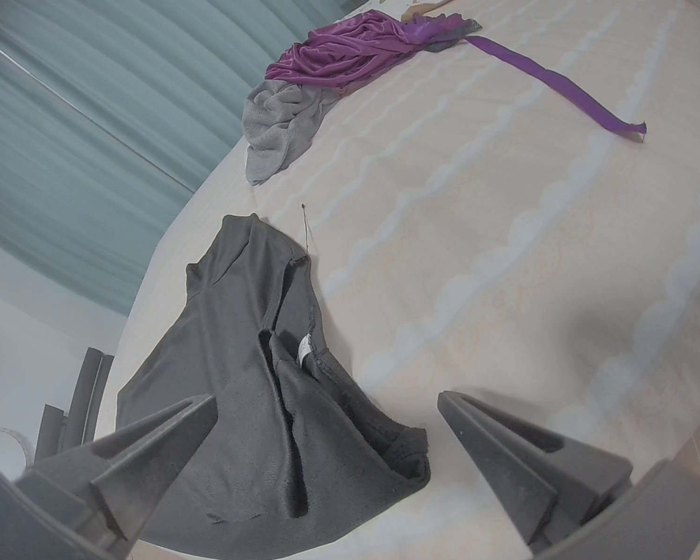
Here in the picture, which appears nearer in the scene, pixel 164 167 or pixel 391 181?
pixel 391 181

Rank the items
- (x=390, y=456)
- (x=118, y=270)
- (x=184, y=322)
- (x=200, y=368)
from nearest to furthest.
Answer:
(x=390, y=456), (x=200, y=368), (x=184, y=322), (x=118, y=270)

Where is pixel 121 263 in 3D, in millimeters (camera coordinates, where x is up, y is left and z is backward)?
(140, 1893, -1504)

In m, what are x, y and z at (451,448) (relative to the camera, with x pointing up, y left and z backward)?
(-0.072, -0.045, -0.090)

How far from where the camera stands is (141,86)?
835 millimetres

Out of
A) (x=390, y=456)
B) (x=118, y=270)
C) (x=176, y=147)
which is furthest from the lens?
(x=118, y=270)

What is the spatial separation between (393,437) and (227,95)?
1683mm

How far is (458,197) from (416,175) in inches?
1.83

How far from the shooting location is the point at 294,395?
128 millimetres

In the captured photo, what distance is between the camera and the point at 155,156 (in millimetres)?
1142

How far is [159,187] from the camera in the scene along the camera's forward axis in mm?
1280

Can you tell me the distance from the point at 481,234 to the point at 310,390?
12.6 centimetres

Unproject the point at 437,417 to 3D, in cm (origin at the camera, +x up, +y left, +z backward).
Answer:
(-6.2, -4.1, -10.0)

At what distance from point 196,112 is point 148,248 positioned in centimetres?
112.7

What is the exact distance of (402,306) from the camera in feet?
0.456

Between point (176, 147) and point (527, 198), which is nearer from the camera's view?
point (527, 198)

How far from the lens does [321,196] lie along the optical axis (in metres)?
0.252

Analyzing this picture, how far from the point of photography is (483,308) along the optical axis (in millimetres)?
111

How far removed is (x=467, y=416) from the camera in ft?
0.243

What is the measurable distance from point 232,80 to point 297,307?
157.9cm

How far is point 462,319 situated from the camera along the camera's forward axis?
0.115m

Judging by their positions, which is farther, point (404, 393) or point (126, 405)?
point (126, 405)

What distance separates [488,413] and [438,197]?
5.22 inches
